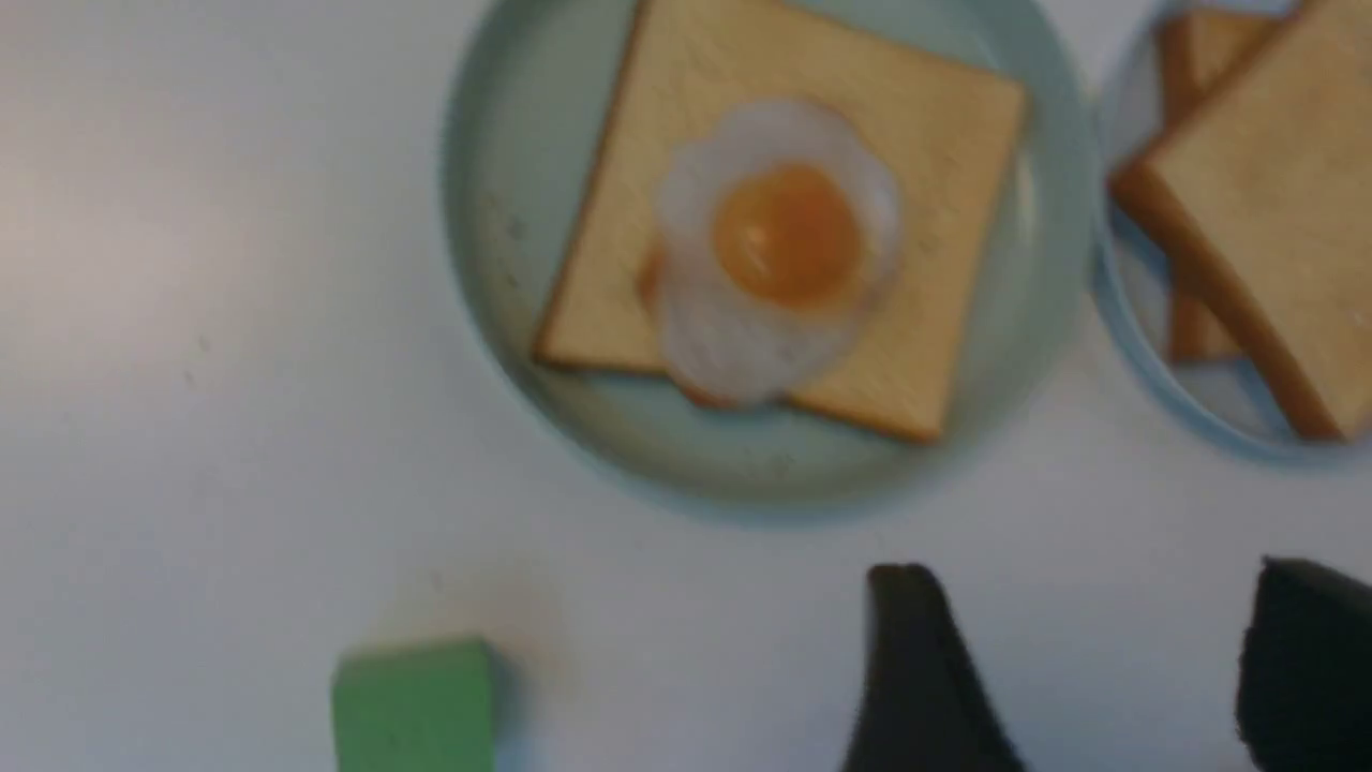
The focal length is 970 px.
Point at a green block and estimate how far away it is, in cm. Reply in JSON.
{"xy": [412, 693], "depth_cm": 21.9}
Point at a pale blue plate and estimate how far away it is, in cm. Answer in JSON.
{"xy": [778, 457], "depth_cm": 27.3}
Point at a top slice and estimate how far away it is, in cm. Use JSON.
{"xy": [721, 55], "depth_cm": 24.6}
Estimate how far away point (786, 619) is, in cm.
28.2
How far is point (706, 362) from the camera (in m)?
0.245
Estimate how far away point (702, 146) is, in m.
0.242
